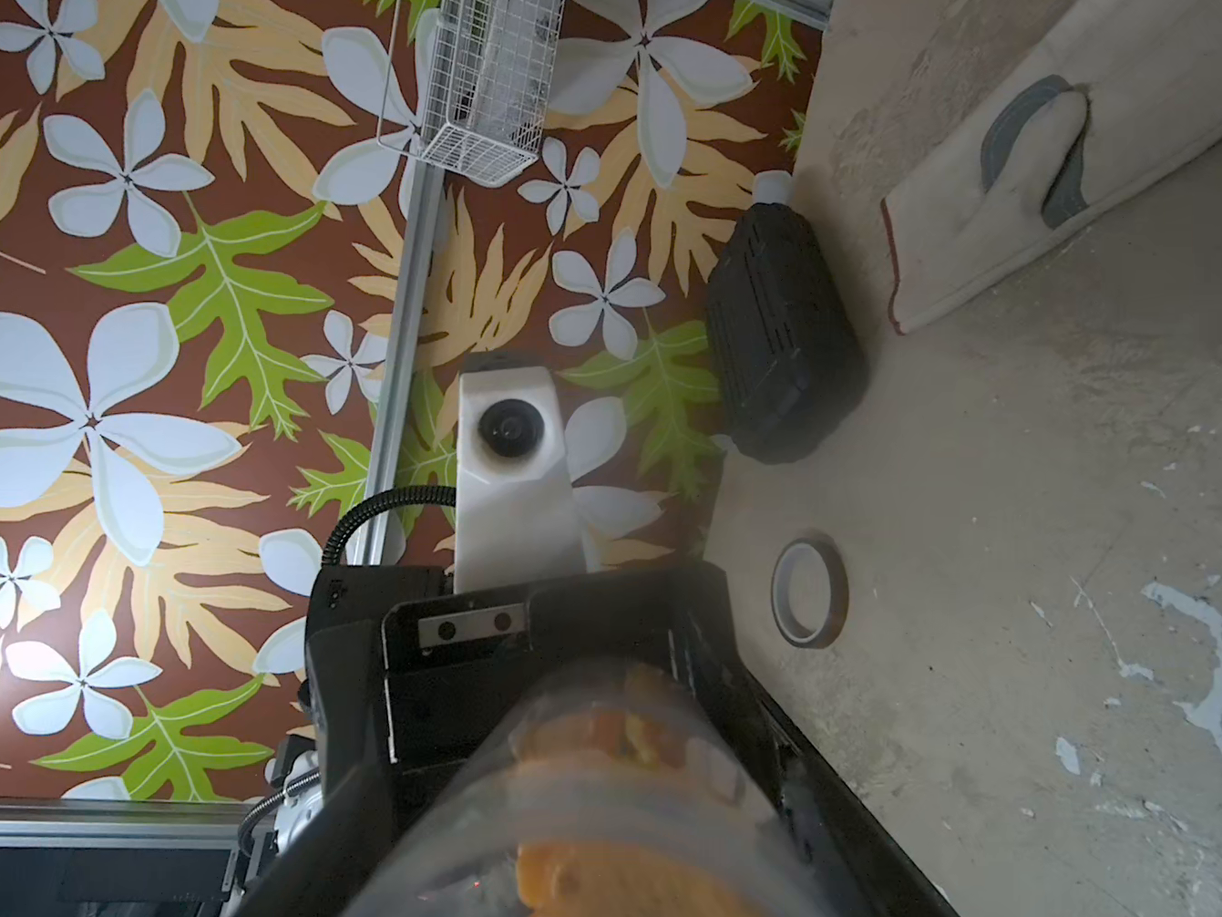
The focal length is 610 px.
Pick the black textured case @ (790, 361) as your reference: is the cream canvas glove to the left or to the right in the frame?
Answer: right
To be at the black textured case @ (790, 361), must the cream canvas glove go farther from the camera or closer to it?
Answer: farther
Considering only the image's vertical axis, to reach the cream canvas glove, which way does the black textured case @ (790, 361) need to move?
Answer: up
